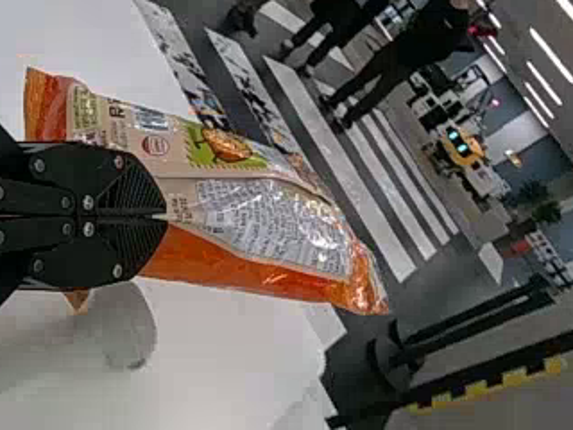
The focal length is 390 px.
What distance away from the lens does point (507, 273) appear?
275.32 inches

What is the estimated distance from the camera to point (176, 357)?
1.181 feet

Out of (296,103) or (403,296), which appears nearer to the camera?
(403,296)

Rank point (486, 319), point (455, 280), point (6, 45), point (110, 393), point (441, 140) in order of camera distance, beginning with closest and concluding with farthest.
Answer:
point (110, 393) < point (6, 45) < point (486, 319) < point (455, 280) < point (441, 140)

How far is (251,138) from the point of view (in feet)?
7.826

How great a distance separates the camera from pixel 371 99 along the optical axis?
3.860 m

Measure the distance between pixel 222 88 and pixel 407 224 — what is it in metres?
2.294

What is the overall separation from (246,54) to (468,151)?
4.547 metres

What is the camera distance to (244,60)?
2.994 m

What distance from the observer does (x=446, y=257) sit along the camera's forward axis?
4361 millimetres

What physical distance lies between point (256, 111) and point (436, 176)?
14.870 ft

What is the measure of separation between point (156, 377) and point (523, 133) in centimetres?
1138.4

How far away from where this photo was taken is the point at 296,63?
13.157ft

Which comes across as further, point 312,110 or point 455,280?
point 455,280

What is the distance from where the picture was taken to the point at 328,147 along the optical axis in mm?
3350

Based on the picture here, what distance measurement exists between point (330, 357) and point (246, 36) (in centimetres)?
272.9

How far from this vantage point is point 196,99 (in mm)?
2143

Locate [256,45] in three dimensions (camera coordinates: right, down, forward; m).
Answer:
(-0.261, -1.493, 3.412)

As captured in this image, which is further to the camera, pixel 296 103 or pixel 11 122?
pixel 296 103

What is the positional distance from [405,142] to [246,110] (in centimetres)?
415.3

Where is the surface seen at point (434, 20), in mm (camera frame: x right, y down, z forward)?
(1292, -1703, 3373)

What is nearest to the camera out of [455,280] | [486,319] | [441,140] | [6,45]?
[6,45]

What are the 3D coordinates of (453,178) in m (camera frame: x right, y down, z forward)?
(3.149, -0.692, 7.297)
